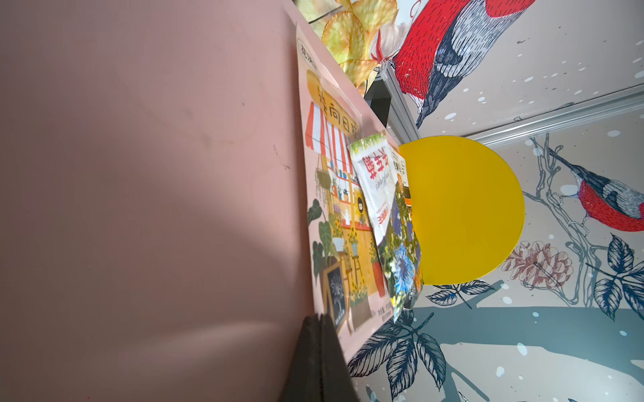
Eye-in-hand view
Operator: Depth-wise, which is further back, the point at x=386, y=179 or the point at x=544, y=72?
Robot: The point at x=544, y=72
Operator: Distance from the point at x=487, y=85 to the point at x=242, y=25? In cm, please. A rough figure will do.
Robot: 57 cm
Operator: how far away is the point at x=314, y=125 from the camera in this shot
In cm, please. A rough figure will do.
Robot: 13 cm
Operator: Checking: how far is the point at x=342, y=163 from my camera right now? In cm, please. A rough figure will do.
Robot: 15 cm
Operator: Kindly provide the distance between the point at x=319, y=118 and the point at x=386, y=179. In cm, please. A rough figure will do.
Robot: 11 cm
